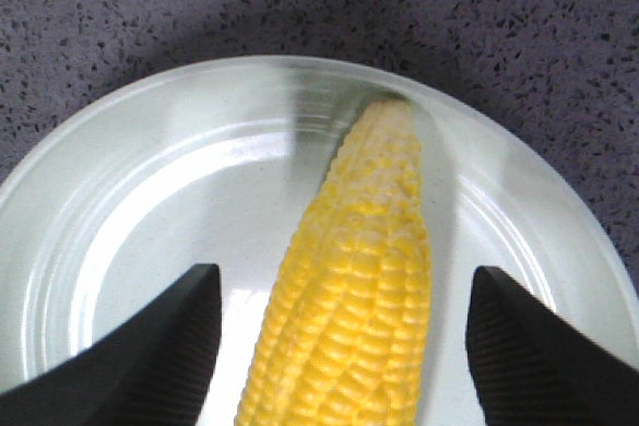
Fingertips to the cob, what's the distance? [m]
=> 0.020
